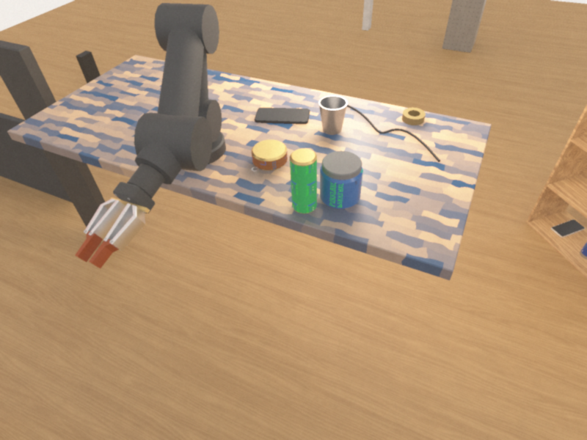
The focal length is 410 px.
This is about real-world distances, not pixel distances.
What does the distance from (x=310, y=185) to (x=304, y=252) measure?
120.0cm

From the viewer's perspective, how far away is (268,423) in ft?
4.743

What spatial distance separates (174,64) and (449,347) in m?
1.424

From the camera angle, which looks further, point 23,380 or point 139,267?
point 139,267

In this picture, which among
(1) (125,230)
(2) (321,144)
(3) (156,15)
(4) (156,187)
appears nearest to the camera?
(1) (125,230)

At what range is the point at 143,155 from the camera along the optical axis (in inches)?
27.66

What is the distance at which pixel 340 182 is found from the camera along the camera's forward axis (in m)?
0.819

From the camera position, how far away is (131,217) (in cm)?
66.3

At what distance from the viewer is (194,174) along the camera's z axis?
3.205 ft

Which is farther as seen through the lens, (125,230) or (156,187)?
(156,187)

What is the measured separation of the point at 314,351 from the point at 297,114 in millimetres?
952

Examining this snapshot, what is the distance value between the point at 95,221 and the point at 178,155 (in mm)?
178

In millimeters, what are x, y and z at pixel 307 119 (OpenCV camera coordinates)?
(39, -270, 1112)

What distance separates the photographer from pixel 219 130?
3.286 ft

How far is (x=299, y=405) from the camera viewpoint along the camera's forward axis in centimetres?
148.4

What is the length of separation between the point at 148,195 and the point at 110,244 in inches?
4.15

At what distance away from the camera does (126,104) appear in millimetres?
1224

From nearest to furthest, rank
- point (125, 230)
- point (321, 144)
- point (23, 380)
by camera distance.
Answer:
point (125, 230)
point (321, 144)
point (23, 380)

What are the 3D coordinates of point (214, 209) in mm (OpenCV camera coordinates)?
(-426, -58, 2231)

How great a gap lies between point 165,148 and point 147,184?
69 millimetres

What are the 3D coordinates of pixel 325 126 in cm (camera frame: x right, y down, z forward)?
(8.2, -24.0, 105.9)

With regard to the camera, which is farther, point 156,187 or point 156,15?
point 156,15

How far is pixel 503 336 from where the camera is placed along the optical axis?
5.392 ft
